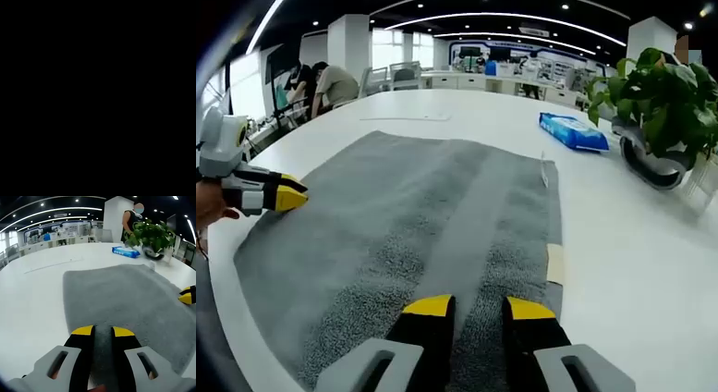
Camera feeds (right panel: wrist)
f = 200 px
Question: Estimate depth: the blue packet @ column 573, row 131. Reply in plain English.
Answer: 325 mm or so.

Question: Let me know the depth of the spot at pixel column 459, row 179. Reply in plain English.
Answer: The spot at pixel column 459, row 179 sits about 231 mm away.

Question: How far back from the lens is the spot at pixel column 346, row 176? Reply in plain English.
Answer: That's 243 mm.

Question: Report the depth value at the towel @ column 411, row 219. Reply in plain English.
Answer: Its depth is about 176 mm.

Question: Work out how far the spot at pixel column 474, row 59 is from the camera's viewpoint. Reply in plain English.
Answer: Looks like 4302 mm.

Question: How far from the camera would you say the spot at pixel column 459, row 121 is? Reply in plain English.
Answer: The spot at pixel column 459, row 121 sits about 430 mm away.

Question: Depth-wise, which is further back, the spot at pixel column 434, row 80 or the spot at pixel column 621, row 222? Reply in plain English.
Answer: The spot at pixel column 434, row 80 lies farther out.

